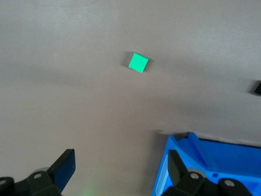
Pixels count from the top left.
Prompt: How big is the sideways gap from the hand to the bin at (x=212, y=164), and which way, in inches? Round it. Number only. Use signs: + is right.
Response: 8

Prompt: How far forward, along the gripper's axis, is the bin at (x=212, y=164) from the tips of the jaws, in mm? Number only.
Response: 188

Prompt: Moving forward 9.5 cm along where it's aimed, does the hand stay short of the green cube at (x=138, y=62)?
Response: Yes

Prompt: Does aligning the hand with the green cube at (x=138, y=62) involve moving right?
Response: Yes

